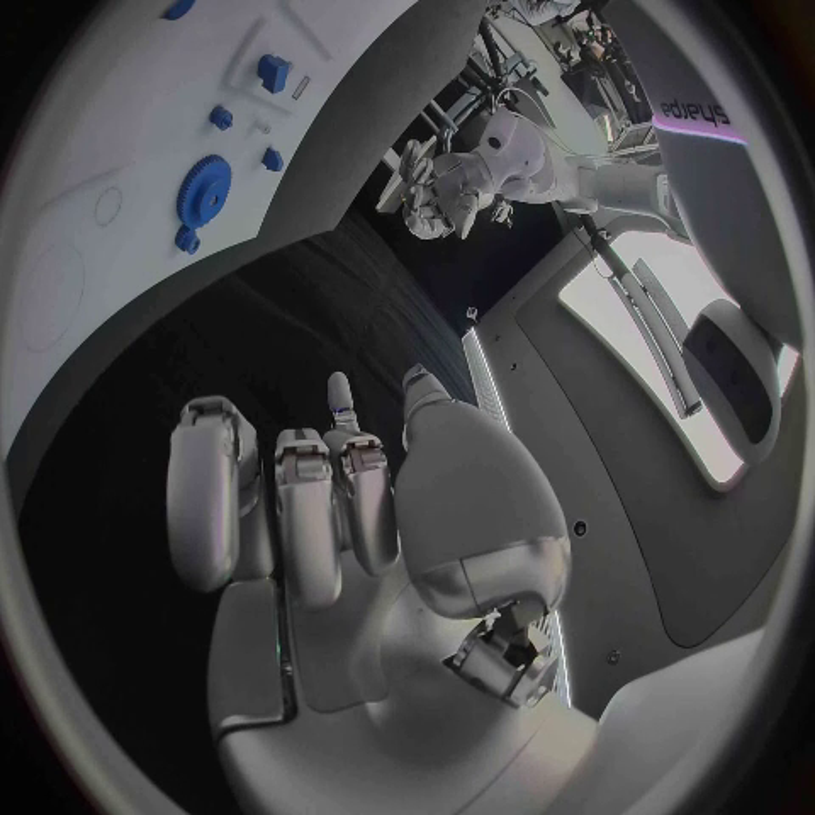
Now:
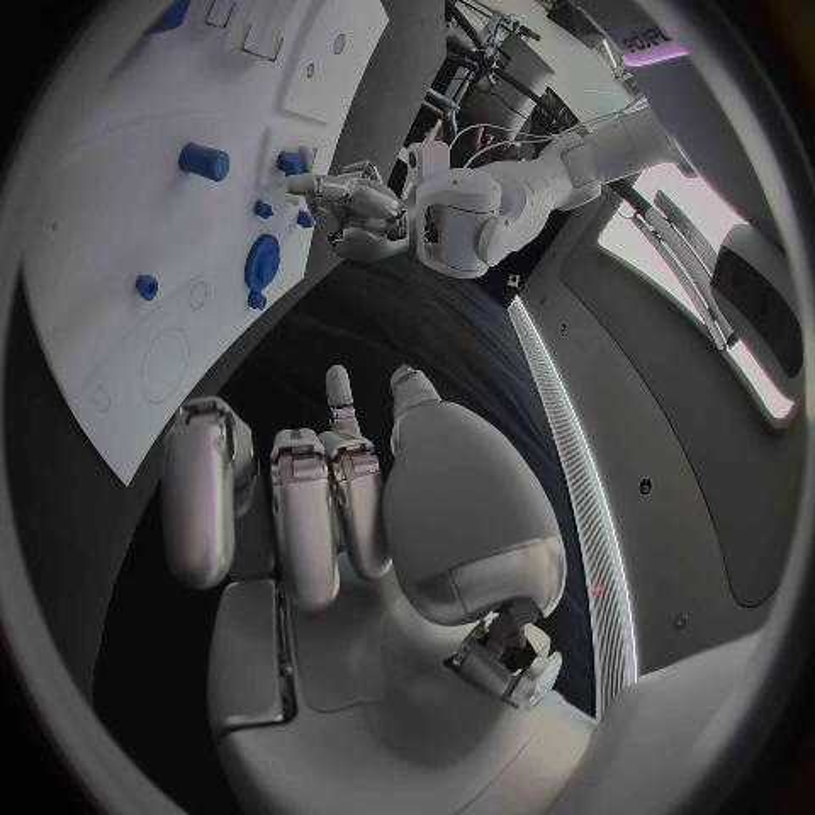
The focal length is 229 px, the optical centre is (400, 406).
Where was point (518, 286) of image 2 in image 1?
[476, 318]
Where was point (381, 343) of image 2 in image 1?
[331, 342]
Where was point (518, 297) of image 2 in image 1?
[474, 330]
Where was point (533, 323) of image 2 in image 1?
[486, 357]
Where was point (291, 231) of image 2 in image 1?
[251, 168]
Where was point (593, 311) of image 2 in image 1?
[545, 358]
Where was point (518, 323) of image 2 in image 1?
[471, 354]
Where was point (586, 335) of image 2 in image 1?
[535, 378]
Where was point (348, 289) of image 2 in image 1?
[307, 276]
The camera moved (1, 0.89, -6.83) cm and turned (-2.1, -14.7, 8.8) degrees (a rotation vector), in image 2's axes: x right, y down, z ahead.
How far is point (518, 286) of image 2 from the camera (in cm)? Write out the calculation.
Match in image 1: (476, 318)
Lens distortion: too large to triangulate
Depth by eye ≈ 301.1 cm
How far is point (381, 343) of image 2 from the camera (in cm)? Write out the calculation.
Match in image 1: (331, 342)
Lens distortion: too large to triangulate
Depth by eye ≈ 106.1 cm
